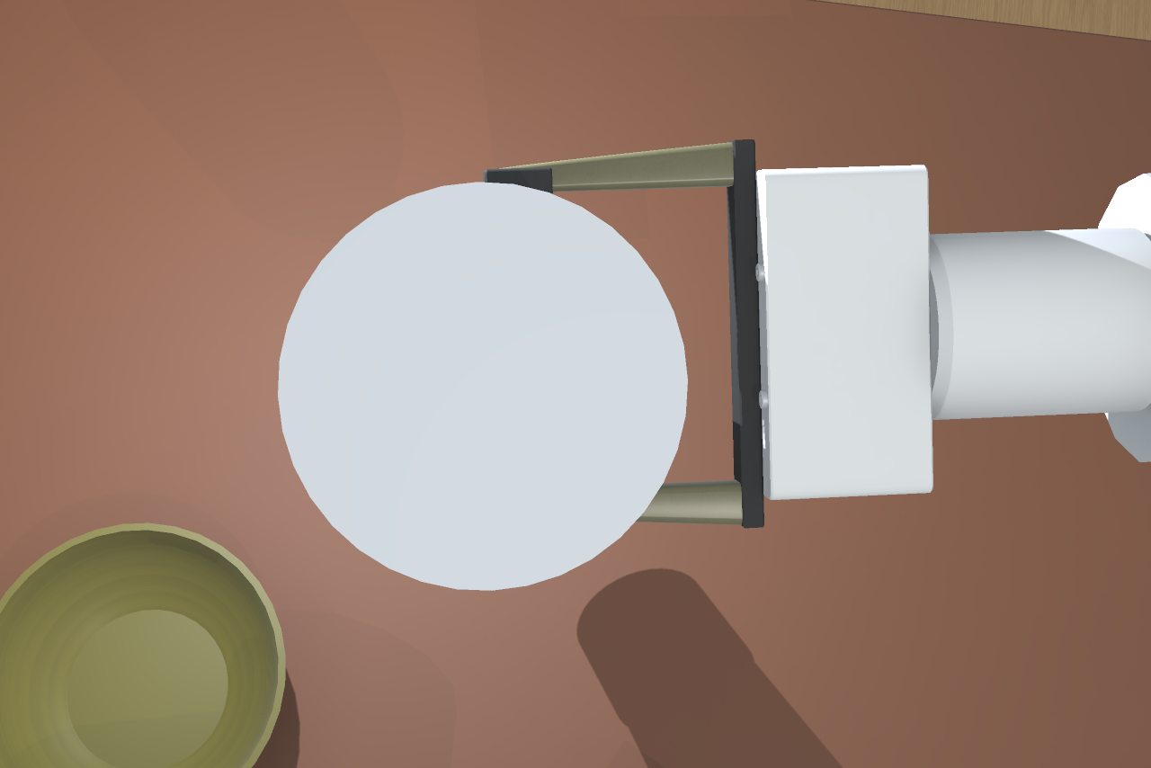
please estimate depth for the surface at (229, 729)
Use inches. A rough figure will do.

29

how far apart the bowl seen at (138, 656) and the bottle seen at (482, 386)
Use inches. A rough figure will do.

18

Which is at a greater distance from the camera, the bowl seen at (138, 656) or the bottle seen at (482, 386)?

bowl

